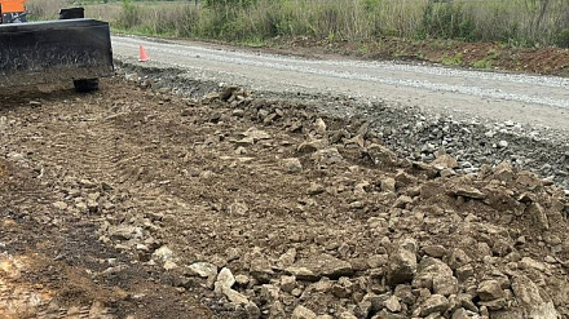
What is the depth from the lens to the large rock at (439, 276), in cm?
374.0
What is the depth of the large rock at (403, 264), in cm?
383.8
